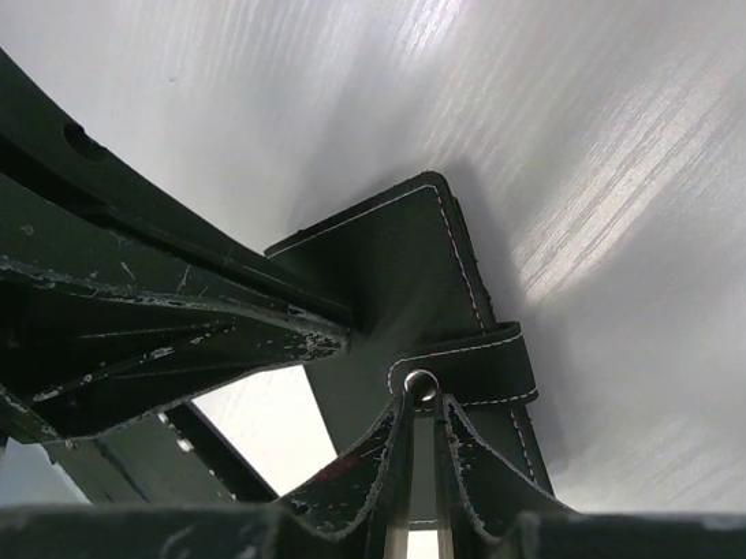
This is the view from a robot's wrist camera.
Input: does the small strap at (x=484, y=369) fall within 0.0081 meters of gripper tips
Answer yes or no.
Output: no
